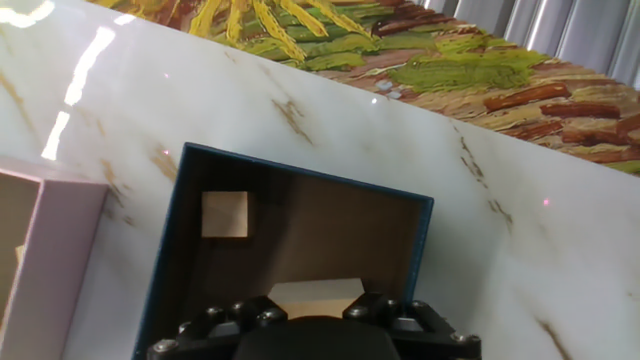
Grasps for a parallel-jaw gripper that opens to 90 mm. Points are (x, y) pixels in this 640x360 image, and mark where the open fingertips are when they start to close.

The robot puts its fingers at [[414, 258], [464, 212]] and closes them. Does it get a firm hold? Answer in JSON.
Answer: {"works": false, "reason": "finger_hits_object"}

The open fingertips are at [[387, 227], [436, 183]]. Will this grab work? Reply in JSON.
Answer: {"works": true}

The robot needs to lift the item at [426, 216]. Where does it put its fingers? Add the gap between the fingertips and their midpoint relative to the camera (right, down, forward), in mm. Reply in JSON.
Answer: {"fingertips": [[393, 227], [407, 180]], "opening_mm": 31, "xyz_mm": [49, 18, 284]}

